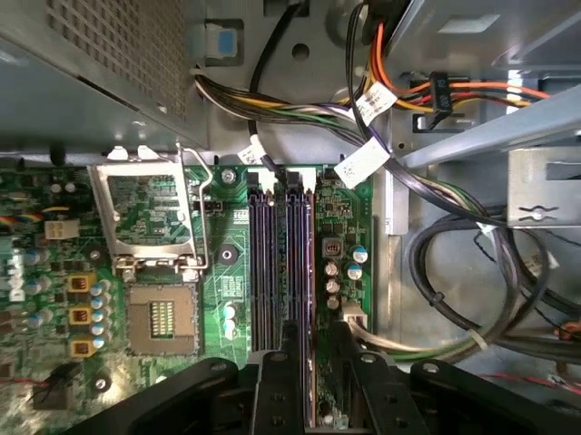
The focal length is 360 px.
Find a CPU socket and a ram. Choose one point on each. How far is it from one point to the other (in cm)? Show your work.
CPU socket: at (159, 313), depth ≈ 20.2 cm
Ram: at (311, 273), depth ≈ 18.5 cm
Offset in the image plane ≈ 8.9 cm
Depth offset = 20.2 − 18.5 = 1.7 cm
Distance = √(offset in the image plane² + depth offset²) = √(8.9² + 1.7²) = 9.1 cm
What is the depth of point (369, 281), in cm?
20.1
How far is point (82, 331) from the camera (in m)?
0.204
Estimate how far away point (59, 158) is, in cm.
20.3
